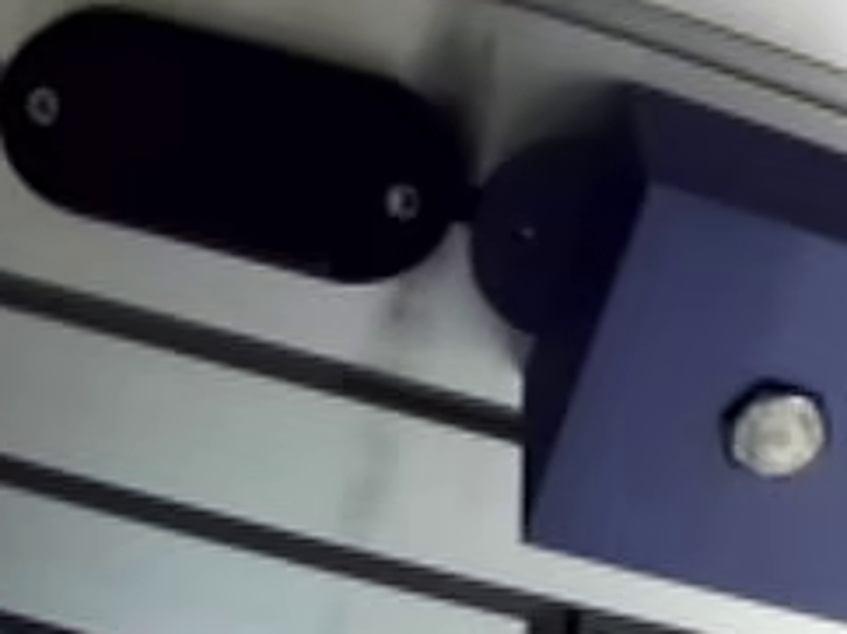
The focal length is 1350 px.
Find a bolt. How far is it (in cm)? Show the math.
Pixel: (775, 432)
Opposite edges: (729, 436), (824, 436)
Span in pixels = 824 - 729 = 95 px
Actual span ~ 1.7 cm
Distance from the camera = focal length * actual span / span in pixels = 1350 * 1.7 / 95 = 24.2 cm
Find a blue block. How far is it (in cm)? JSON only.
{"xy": [694, 260], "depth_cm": 22.5}
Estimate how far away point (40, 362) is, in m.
0.302
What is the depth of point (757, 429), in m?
0.240
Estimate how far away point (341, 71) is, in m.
0.267
